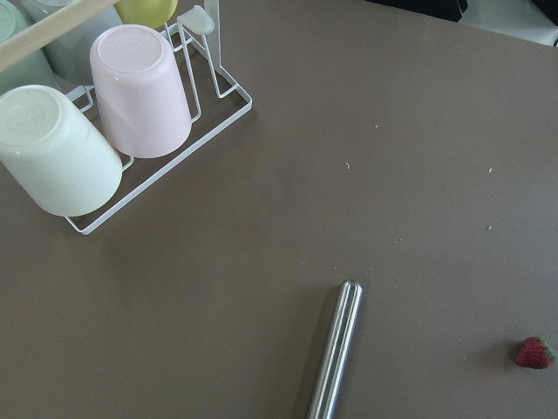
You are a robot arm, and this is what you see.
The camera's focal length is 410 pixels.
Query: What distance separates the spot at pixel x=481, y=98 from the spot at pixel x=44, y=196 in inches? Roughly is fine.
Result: 20
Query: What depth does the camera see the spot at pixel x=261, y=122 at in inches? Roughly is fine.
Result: 18
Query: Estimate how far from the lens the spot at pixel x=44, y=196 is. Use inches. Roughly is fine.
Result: 12
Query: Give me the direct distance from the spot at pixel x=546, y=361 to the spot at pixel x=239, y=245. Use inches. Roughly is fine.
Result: 13
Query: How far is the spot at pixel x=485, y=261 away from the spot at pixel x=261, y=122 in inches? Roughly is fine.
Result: 12
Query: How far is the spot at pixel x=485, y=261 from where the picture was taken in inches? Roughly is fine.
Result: 18
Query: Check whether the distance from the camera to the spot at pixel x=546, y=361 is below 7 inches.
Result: no
